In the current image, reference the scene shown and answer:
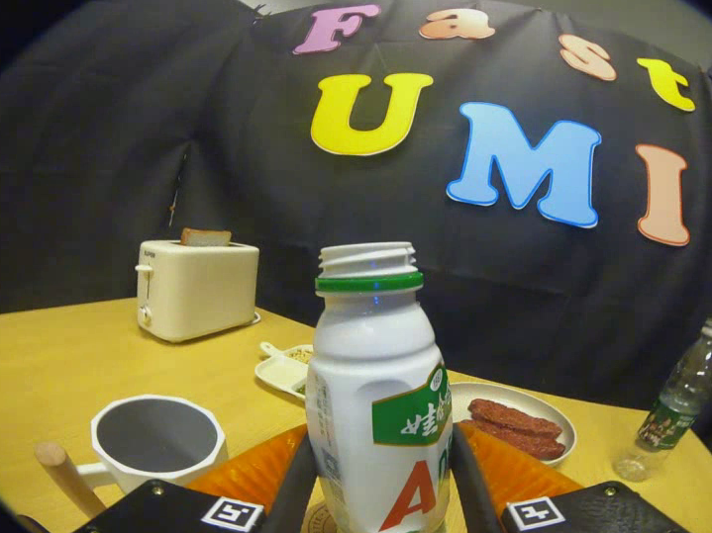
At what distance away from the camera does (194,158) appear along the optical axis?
3.664ft

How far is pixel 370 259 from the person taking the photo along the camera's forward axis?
0.103m

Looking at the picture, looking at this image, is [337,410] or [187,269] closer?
[337,410]

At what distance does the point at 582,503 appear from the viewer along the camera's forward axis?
0.151ft

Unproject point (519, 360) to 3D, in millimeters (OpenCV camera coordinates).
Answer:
(376, 244, 653)

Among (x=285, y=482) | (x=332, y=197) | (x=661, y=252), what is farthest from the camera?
(x=332, y=197)

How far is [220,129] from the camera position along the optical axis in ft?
3.515

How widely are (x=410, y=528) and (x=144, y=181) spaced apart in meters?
1.293

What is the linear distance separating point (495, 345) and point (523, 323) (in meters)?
0.088

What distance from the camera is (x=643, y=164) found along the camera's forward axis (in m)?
0.525

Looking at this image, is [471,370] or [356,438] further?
[471,370]

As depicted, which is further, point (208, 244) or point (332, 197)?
point (332, 197)

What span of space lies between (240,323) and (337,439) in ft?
2.085

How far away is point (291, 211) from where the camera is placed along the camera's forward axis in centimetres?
91.5

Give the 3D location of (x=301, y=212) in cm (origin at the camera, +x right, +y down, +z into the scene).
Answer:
(-15.5, -17.8, 90.0)

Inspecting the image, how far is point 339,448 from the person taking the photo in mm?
95

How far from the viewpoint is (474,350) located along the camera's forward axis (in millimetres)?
698

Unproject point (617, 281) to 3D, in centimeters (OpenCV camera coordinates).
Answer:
(58.9, 1.9, 56.4)

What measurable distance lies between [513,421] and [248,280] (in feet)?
1.940

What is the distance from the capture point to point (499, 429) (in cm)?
27.3

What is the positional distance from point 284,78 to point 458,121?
2.222ft

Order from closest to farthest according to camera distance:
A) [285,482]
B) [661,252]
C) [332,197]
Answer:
[285,482], [661,252], [332,197]

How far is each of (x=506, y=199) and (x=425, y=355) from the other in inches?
26.98
